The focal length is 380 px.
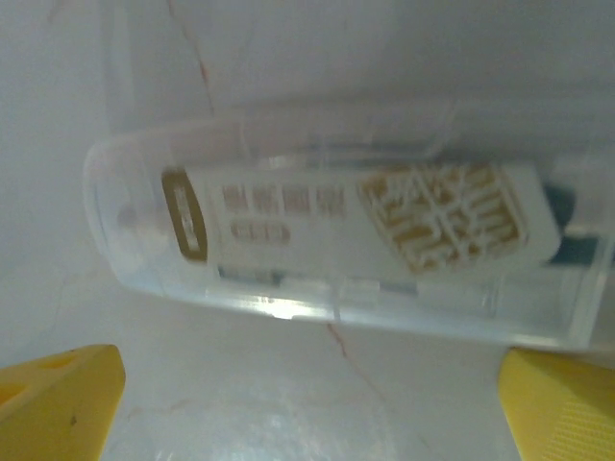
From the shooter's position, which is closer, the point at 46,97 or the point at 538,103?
the point at 538,103

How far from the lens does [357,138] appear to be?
0.255ft

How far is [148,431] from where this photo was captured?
17.4 centimetres

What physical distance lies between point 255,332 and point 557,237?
8.5 centimetres

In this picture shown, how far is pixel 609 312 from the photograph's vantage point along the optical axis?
3.02 inches

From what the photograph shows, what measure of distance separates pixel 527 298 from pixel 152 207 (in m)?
0.090

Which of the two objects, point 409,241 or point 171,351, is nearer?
point 409,241

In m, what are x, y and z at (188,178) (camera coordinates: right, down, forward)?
(-0.024, -0.011, 0.079)

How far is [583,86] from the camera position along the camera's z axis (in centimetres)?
6.1

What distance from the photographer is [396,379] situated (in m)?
0.105

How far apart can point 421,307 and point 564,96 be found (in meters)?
0.048

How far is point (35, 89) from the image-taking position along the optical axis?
10.3cm

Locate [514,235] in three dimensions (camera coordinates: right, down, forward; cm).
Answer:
(3.4, 0.1, 6.1)

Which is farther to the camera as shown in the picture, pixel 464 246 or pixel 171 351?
pixel 171 351

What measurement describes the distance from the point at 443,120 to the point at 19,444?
3.69 inches

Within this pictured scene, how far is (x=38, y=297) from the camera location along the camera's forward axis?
0.497ft

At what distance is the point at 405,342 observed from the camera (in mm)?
98
